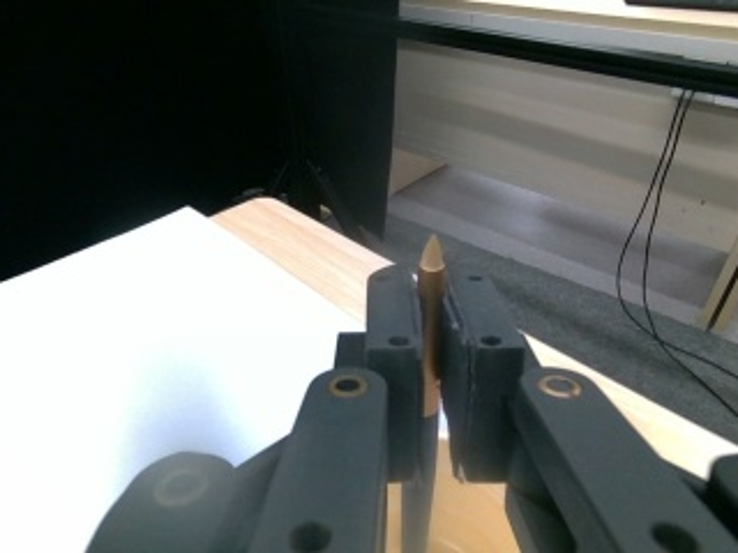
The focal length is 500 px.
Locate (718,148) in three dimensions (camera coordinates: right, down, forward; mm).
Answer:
(804, -294, 1121)

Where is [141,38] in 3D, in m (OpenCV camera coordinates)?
(-0.481, -0.508, 1.069)

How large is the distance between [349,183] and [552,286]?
2.323 ft

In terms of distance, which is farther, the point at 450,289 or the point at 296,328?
the point at 296,328

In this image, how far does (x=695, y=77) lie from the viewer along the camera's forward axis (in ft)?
2.493

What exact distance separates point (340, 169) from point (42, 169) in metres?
0.721

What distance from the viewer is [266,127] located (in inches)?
55.77

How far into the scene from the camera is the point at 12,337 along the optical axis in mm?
412

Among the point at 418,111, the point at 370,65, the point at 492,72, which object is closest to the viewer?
the point at 370,65

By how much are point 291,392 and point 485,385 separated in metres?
0.295

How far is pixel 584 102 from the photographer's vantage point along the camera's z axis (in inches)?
49.80

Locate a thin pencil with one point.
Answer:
[430,312]

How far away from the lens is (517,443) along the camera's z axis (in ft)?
0.250

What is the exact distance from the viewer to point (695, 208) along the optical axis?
1214mm

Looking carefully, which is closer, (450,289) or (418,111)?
(450,289)

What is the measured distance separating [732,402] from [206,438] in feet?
4.350

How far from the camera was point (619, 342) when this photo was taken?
4.447 feet

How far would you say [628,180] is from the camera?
128.1cm
